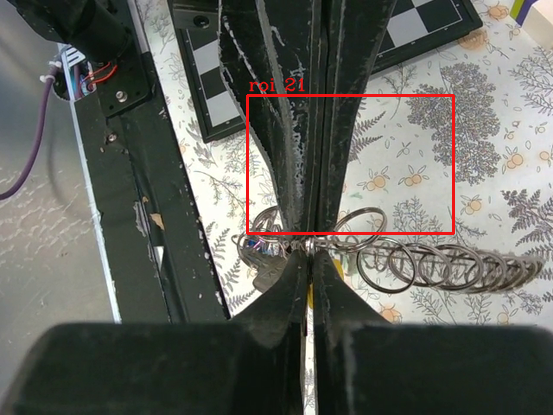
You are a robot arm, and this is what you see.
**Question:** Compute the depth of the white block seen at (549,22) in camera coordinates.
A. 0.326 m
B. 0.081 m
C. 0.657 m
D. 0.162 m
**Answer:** A

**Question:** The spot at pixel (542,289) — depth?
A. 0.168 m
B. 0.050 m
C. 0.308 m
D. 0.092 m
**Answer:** C

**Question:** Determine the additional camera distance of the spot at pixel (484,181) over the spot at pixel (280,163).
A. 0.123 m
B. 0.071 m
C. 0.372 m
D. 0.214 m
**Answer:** D

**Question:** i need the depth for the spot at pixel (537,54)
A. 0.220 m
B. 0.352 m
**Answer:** B

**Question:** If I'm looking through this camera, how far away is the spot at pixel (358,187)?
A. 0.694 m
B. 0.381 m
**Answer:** B

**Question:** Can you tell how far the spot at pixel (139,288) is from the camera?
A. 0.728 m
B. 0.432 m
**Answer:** B

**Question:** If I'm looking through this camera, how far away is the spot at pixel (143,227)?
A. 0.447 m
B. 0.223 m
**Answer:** A

